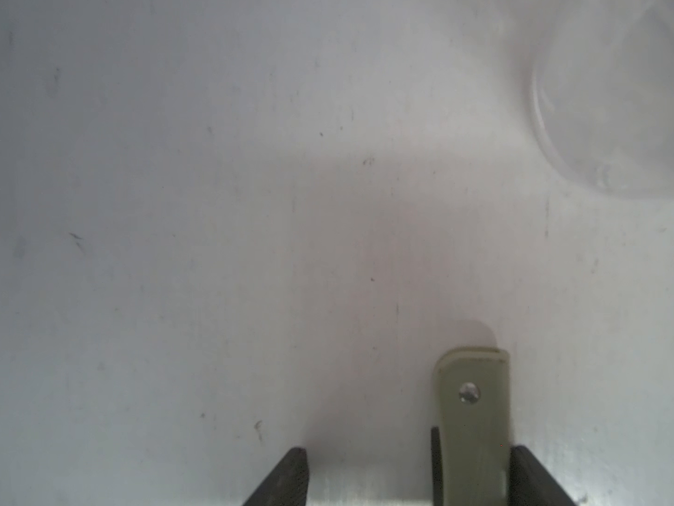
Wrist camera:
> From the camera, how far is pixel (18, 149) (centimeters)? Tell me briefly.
Approximately 10.8 cm.
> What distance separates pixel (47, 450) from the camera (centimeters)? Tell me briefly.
That's 10.7 cm.
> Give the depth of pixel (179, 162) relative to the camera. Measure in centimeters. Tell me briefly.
Close to 10.0 cm.
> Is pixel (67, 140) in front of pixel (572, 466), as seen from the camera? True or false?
False.
